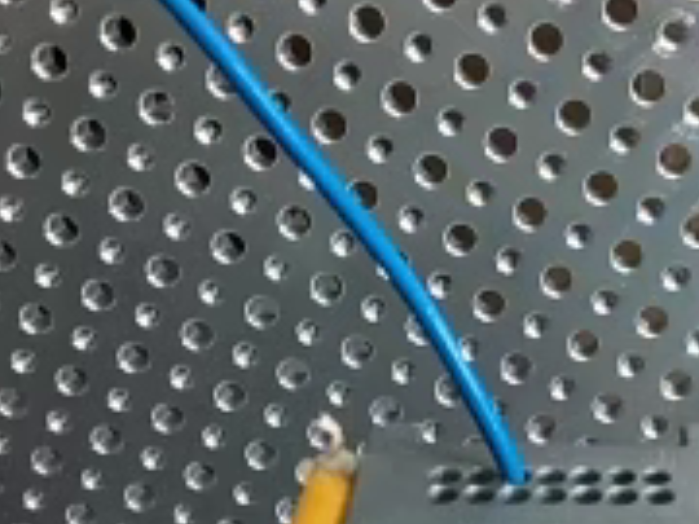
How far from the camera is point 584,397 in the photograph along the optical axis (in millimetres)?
319

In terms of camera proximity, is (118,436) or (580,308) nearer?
(580,308)

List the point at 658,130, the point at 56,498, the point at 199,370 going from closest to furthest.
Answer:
the point at 658,130
the point at 199,370
the point at 56,498

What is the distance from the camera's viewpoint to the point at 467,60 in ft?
0.991

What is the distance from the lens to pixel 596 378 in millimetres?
316

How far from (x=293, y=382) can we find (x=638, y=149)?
118 mm

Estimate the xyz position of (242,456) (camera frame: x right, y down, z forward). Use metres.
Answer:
(-0.031, 0.057, 0.347)

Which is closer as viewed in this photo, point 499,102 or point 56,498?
point 499,102

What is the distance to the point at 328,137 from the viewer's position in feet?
1.026

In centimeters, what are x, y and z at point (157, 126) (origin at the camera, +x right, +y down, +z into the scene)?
(-4.9, -3.5, 31.9)

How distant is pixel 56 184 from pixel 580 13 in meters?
0.146

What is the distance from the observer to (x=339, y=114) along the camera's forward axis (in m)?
0.312

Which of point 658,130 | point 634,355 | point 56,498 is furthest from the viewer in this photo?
point 56,498

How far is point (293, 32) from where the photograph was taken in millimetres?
304

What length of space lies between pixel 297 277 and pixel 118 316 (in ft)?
0.172

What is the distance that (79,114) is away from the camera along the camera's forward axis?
32.3 centimetres

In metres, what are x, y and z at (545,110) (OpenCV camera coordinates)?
(0.050, -0.039, 0.297)

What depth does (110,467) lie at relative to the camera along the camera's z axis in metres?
0.356

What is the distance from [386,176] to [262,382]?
0.234 ft

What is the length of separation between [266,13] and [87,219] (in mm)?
76

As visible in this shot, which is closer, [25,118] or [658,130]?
[658,130]

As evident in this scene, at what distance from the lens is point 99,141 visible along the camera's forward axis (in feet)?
1.080

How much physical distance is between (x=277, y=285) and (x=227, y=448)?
0.177 feet
